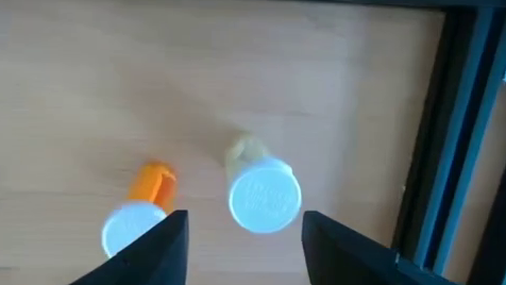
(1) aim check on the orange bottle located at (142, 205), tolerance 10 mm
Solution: no
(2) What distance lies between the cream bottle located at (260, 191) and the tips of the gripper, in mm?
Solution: approx. 16 mm
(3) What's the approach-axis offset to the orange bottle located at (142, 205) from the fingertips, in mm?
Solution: approx. 19 mm
